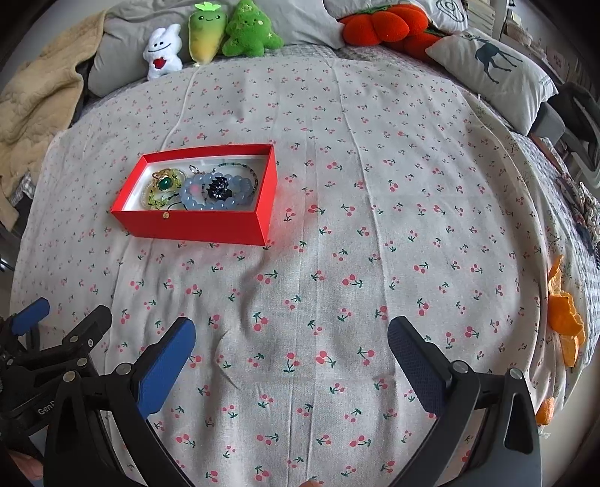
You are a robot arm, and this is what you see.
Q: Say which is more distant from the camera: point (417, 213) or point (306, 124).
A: point (306, 124)
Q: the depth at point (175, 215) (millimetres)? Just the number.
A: 196
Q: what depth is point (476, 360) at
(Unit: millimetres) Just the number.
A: 158
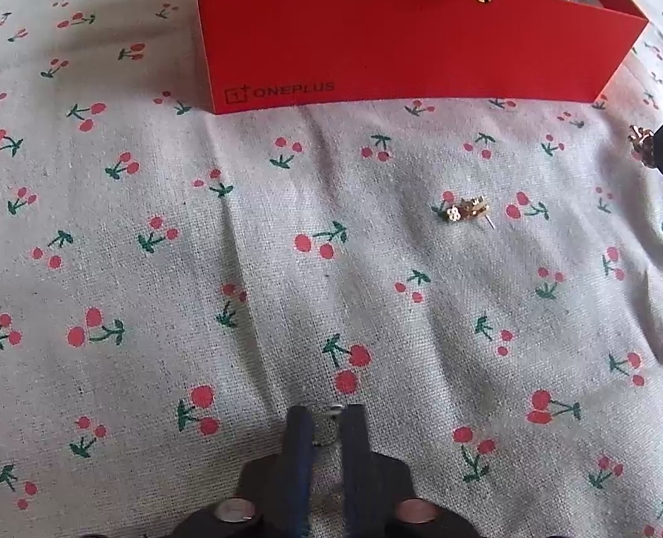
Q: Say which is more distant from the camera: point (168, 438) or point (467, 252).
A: point (467, 252)
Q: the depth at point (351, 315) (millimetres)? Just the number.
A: 138
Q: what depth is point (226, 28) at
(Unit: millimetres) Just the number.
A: 133
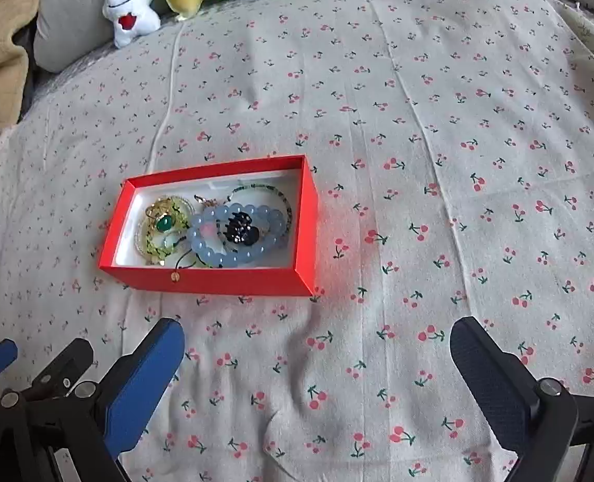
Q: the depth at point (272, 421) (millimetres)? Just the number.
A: 203
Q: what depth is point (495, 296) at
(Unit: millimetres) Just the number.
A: 202
